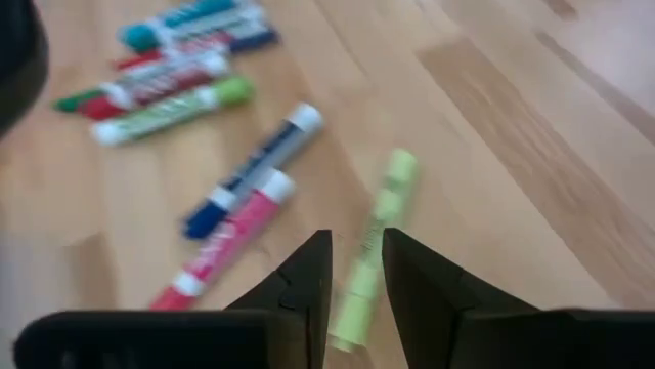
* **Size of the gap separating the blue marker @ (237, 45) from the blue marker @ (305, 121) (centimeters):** 9.0 centimetres
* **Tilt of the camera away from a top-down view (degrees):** 26°
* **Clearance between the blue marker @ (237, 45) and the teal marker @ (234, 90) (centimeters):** 4.2 centimetres
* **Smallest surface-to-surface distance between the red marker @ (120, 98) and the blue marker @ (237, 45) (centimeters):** 1.7 centimetres
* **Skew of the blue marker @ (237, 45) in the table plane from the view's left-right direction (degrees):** 14°
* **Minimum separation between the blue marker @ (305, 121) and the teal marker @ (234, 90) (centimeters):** 4.8 centimetres
